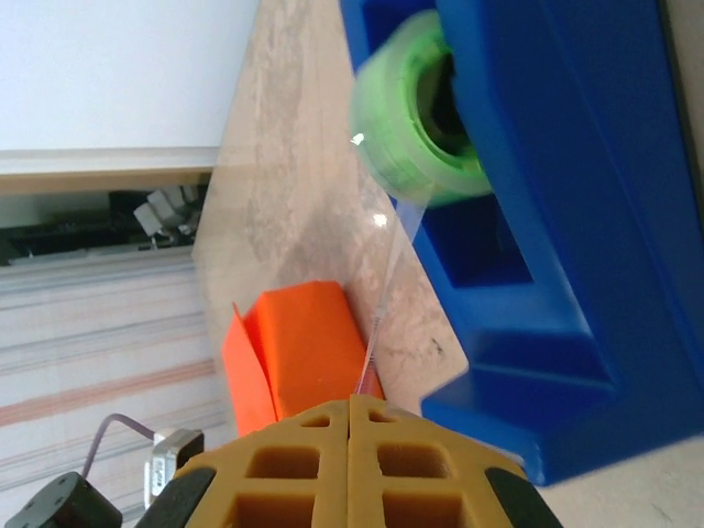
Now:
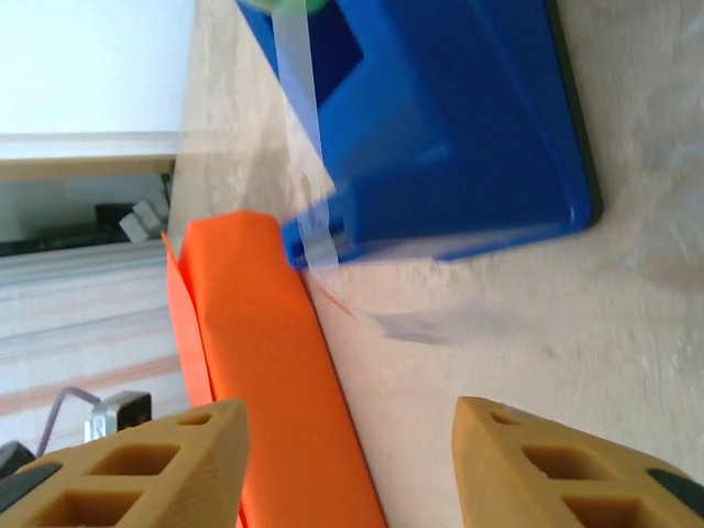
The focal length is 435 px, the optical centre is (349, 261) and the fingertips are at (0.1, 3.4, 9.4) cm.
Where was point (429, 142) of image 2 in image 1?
[591, 373]
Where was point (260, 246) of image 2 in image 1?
[328, 317]
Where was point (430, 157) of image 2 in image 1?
[594, 389]
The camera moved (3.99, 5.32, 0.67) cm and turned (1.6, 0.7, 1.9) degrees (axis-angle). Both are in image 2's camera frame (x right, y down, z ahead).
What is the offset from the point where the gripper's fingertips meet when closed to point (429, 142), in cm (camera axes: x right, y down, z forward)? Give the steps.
Same point in image 1: (591, 373)
Lens distortion: small
Corrected for the turn = (591, 373) rotated by (-1.6, -0.7, -1.9) degrees = (590, 377)
Parallax in y = 377 - 142 = 235 px
Pixels from centre = 377 - 261 = 116 px
Depth = (focal length * move down - pixels from centre * move ahead) / parallax = (435 * 5.32 - 116 * 0.67) / 235 = (2314.2 - 77.72) / 235 = 2236.48 / 235 = 9.5 cm
Right of the camera = (x - centre x) * depth / focal length = (429 - 349) * 9.5 / 435 = 1.7 cm
Down from the camera = (y - centre y) * depth / focal length = (142 - 261) * 9.5 / 435 = -2.6 cm
Offset = (right, down, depth) - fingertips = (1.7, -2.6, 9.5) - (0.1, 3.4, 9.4) = (1.6, -6.0, 0.1) cm
Is that point where the fingertips would close? no
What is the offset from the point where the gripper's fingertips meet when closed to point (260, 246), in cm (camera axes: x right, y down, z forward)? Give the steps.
Same point in image 1: (328, 317)
Lens distortion: small
Corrected for the turn = (328, 317) rotated by (-1.6, -0.7, -1.9) degrees = (325, 330)
Parallax in y = 330 - 246 = 84 px
Pixels from centre = 330 - 261 = 69 px
Depth = (focal length * move down - pixels from centre * move ahead) / parallax = (435 * 5.32 - 69 * 0.67) / 84 = (2314.2 - 46.23) / 84 = 2267.97 / 84 = 27.0 cm
Right of the camera = (x - centre x) * depth / focal length = (260 - 349) * 27.0 / 435 = -5.5 cm
Down from the camera = (y - centre y) * depth / focal length = (246 - 261) * 27.0 / 435 = -0.9 cm
Offset = (right, down, depth) - fingertips = (-5.5, -0.9, 27.0) - (0.1, 3.4, 9.4) = (-5.6, -4.3, 17.6) cm
Is that point where the fingertips would close? no
